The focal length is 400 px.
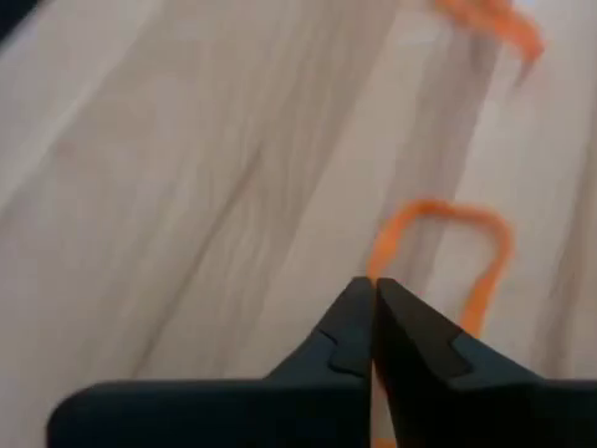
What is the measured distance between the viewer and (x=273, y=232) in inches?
5.41

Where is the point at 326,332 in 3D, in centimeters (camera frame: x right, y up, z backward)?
(0.5, -2.0, -7.3)

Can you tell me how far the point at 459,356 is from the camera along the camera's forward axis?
63 mm

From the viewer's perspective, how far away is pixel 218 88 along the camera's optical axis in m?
0.161

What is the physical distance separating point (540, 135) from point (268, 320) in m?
0.124

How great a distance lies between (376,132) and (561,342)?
95mm

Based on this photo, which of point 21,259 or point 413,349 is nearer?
point 413,349

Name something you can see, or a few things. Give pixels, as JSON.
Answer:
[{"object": "orange rubber band", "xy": [493, 249]}]

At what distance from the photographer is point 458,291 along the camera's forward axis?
0.417 feet

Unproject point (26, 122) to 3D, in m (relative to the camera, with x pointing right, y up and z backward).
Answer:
(-0.099, 0.037, -0.157)

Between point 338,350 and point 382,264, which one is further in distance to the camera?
point 382,264

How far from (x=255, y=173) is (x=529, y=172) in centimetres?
10.1

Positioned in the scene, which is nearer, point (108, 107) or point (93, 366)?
point (93, 366)

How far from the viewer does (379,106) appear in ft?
0.509

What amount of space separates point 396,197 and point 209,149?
70mm

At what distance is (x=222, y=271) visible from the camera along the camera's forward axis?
0.133 meters

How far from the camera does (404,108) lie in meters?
0.155

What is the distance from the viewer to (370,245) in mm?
134
